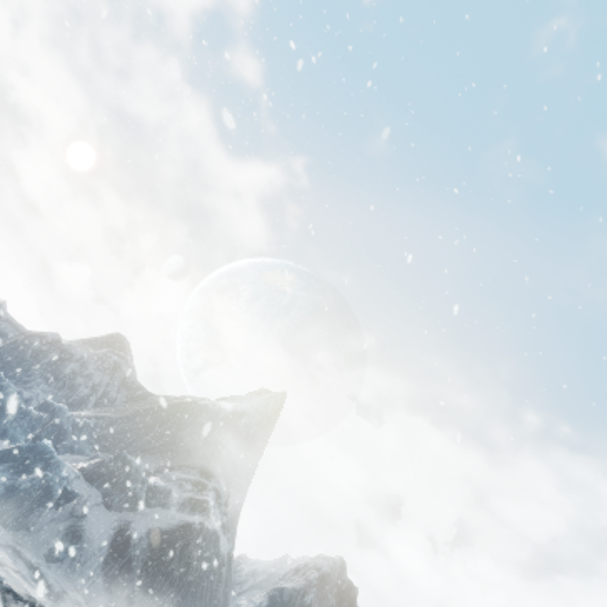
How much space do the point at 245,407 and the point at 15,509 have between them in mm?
42677

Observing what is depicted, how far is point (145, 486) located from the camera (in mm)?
45758

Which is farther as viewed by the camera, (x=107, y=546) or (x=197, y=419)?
(x=197, y=419)

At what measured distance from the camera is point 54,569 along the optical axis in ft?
110

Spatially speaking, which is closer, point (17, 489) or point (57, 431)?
point (17, 489)

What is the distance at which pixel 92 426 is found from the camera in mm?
57894

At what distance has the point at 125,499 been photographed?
1713 inches

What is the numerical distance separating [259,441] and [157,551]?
106 feet

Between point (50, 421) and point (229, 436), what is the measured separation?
22157 mm

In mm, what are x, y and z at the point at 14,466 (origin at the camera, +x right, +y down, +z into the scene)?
(-21777, 12174, 36547)

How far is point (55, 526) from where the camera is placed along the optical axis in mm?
36828

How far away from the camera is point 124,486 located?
44.2m

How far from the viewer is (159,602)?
38340 mm

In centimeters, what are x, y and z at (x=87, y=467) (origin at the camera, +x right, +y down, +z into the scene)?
(-1926, 1450, 4404)

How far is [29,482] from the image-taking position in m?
35.5

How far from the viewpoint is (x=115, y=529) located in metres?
40.6

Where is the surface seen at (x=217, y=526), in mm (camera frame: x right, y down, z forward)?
(-8848, 21992, 50987)

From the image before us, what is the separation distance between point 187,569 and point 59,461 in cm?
1367

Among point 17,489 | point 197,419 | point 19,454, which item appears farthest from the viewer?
point 197,419

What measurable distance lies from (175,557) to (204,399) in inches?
1316

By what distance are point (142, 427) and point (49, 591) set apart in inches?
1385

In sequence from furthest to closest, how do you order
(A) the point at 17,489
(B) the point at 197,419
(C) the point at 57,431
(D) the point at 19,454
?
(B) the point at 197,419 > (C) the point at 57,431 > (D) the point at 19,454 > (A) the point at 17,489
